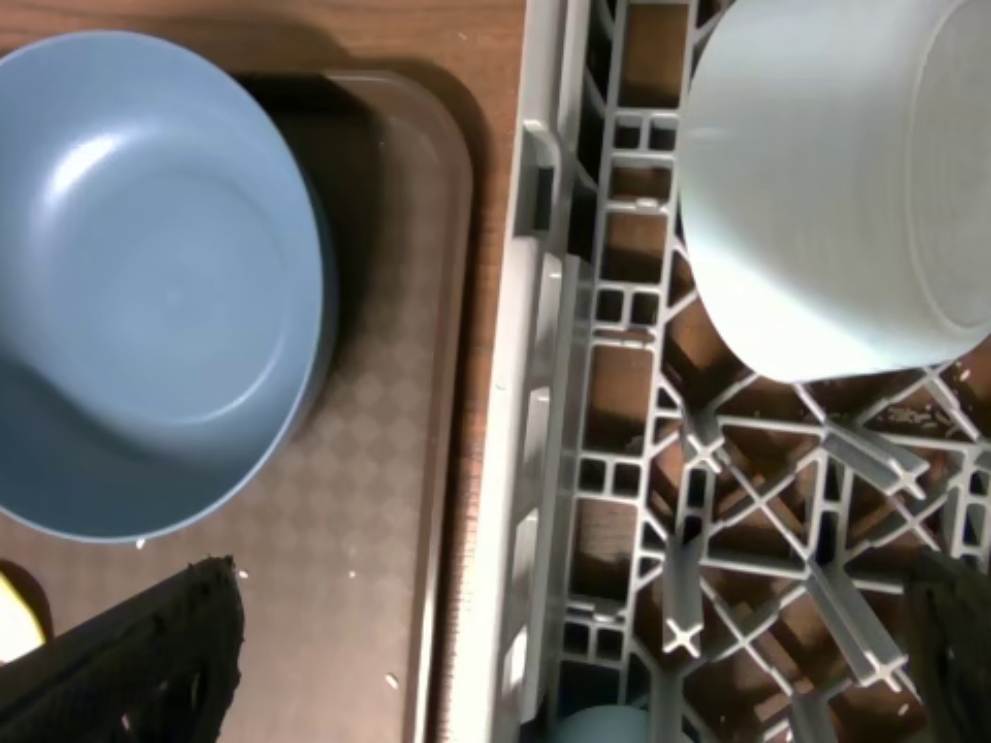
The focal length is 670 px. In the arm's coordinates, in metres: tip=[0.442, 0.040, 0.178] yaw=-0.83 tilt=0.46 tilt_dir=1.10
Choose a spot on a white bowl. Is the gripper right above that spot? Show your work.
White bowl: pixel (864, 124)
Going straight down, the gripper lands at: (633, 459)
Gap right in the image ≈ 0.057 m
Gap up in the image ≈ 0.089 m
Image right, in the arm's axes = (cos(yaw), sin(yaw)) = (cos(-0.83), sin(-0.83)) = (0.675, -0.738)
Image up, in the arm's axes = (-sin(yaw), cos(yaw)) = (0.738, 0.675)
Move = gap right × image right + gap up × image up = 0.057 × (0.675, -0.738) + 0.089 × (0.738, 0.675) = (0.104, 0.018) m
Goal = tip + move = (0.442, 0.040) + (0.104, 0.018) = (0.546, 0.058) m
Distance to move = √(0.104² + 0.018²) = 0.106 m
Lined up (within 0.02 m)? 0.106 ≥ 0.02, so no
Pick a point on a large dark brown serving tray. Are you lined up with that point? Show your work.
Large dark brown serving tray: pixel (327, 529)
Going straight down, the gripper lands at: (633, 459)
Gap right in the image ≈ -0.138 m
Gap up in the image ≈ -0.038 m
Image right, in the arm's axes = (cos(yaw), sin(yaw)) = (cos(-0.83), sin(-0.83)) = (0.675, -0.738)
Image up, in the arm's axes = (-sin(yaw), cos(yaw)) = (0.738, 0.675)
Move = gap right × image right + gap up × image up = -0.138 × (0.675, -0.738) + (-0.038) × (0.738, 0.675) = (-0.121, 0.076) m
Goal = tip + move = (0.442, 0.040) + (-0.121, 0.076) = (0.321, 0.116) m
Distance to move = √((-0.121)² + 0.076²) = 0.143 m
Lined up (within 0.02 m)? 0.143 ≥ 0.02, so no
